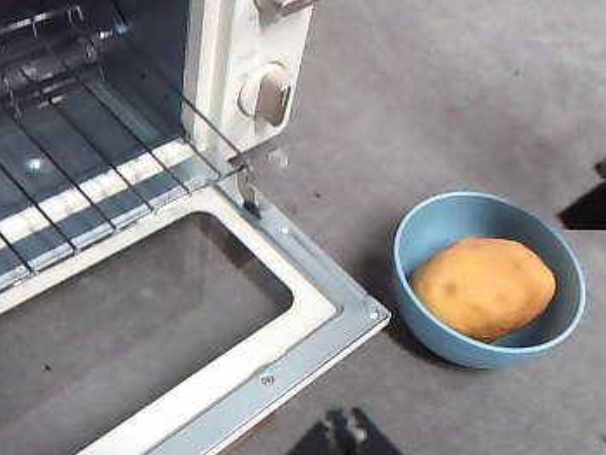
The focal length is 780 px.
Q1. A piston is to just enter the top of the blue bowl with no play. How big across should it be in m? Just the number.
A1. 0.112

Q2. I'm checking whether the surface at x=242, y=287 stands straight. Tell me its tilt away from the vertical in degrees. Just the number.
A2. 90

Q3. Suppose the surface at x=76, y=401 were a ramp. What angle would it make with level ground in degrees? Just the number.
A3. 1

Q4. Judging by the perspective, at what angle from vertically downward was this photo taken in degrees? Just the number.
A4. 41

